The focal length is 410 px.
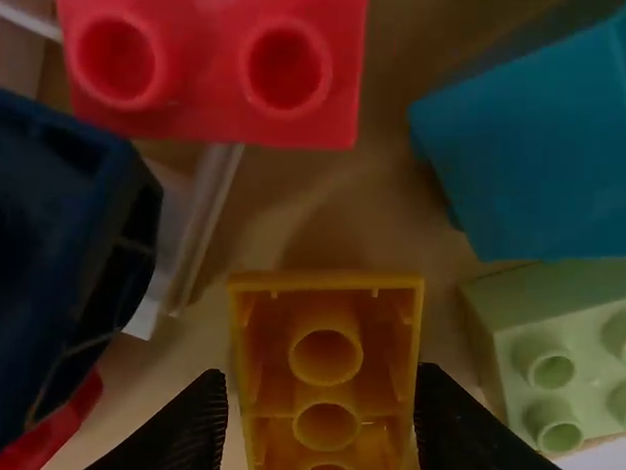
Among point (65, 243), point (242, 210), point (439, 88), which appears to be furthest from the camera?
point (242, 210)

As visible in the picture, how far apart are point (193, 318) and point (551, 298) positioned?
0.077 m

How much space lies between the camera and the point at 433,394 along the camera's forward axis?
0.255ft

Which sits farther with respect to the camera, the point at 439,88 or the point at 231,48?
the point at 439,88

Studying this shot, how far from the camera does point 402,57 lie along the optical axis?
0.075 metres

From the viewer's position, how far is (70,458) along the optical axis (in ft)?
0.363

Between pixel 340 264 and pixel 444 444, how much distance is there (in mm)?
41

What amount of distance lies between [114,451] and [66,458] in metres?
0.072

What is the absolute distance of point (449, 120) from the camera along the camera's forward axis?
0.062m

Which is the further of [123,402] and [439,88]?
[123,402]

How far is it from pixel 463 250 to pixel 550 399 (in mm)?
33

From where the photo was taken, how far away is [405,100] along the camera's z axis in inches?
3.07

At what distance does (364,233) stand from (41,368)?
0.201 ft

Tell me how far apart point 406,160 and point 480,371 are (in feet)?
0.171

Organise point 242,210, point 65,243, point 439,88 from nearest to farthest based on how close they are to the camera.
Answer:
point 65,243, point 439,88, point 242,210

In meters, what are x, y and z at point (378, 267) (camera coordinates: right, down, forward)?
(0.015, 0.007, 0.090)

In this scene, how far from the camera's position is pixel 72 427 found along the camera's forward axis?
8.5cm

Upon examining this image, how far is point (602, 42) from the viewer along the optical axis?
0.046 m

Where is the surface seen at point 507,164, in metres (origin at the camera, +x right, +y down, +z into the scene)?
(0.029, -0.011, 0.060)

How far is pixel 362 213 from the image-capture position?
0.281ft

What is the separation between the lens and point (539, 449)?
7.7cm

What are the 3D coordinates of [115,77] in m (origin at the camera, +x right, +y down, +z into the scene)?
(-0.021, -0.017, 0.043)

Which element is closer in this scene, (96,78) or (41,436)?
(96,78)
